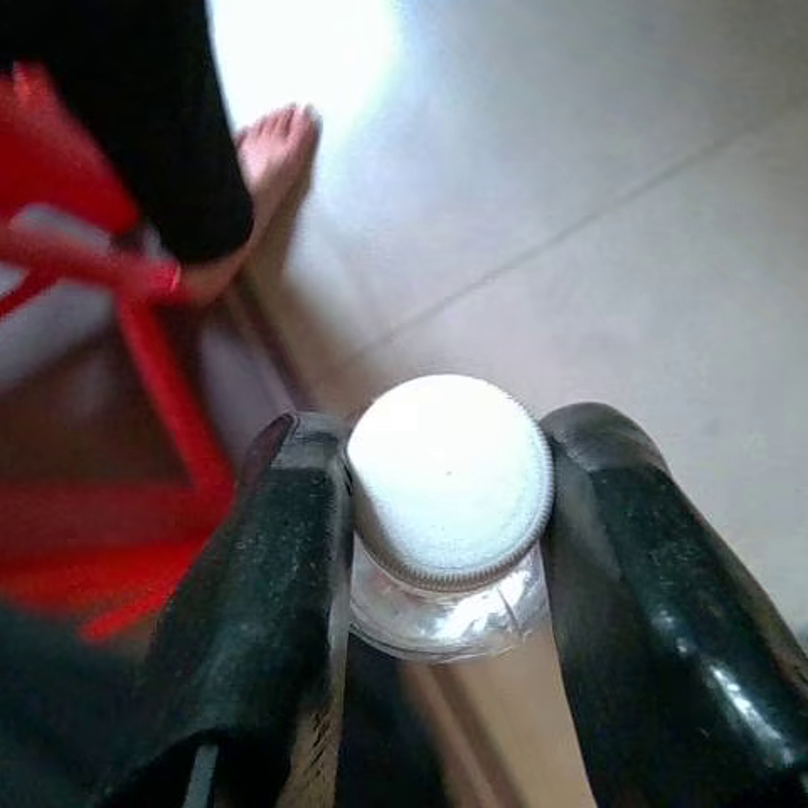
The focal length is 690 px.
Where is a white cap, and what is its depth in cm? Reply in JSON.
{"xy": [448, 455], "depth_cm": 8.8}
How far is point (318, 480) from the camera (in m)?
0.077
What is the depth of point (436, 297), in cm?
70.2
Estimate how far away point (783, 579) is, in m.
0.620
